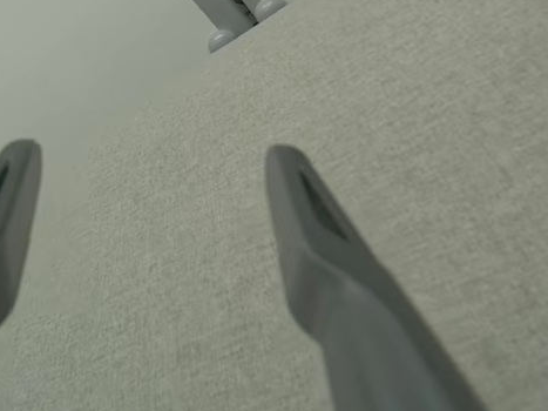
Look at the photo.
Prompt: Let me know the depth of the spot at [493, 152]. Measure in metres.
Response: roughly 0.214 m

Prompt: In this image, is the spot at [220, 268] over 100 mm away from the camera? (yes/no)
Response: yes

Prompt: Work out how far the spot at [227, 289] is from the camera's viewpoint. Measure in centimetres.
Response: roughly 24.1 cm

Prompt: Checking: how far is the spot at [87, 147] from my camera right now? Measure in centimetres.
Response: roughly 41.7 cm

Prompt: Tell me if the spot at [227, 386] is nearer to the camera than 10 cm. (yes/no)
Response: no

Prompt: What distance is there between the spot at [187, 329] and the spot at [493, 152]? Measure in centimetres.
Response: roughly 13.3 cm

